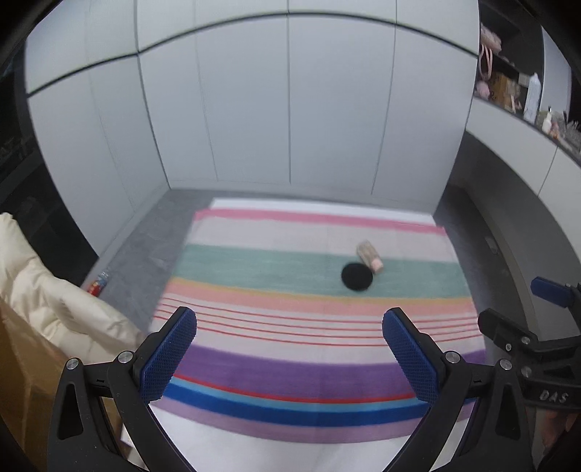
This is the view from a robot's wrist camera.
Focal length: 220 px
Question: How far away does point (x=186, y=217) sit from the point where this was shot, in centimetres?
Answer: Point (x=186, y=217) has a depth from the camera of 119.2 cm.

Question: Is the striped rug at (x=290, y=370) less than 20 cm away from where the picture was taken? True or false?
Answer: false

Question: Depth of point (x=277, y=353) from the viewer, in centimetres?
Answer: The camera is separated from point (x=277, y=353) by 27.5 cm.

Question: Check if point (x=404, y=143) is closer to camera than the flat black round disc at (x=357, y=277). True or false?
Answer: false

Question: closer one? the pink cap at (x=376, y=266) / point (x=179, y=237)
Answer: Comparing the pink cap at (x=376, y=266) and point (x=179, y=237), the smaller distance from the camera belongs to the pink cap at (x=376, y=266).

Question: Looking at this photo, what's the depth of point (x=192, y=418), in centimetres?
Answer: The depth of point (x=192, y=418) is 20.2 cm.

